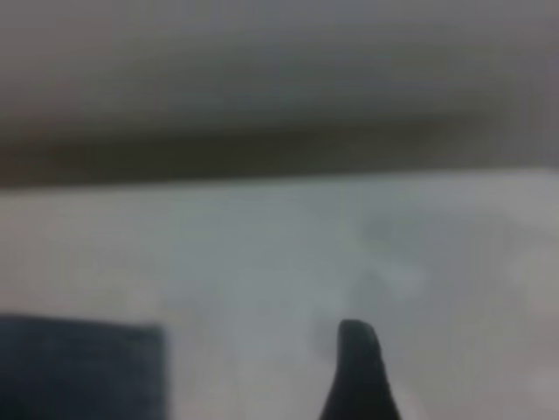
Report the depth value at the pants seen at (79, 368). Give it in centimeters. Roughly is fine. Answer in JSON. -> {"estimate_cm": 37}
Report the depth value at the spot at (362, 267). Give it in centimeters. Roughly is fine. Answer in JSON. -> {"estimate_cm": 38}
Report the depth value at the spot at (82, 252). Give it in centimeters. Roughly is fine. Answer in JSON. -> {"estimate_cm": 39}
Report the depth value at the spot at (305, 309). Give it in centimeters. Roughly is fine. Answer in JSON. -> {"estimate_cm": 37}
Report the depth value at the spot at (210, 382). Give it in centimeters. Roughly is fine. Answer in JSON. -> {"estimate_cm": 37}
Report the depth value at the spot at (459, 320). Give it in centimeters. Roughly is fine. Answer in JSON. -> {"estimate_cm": 37}
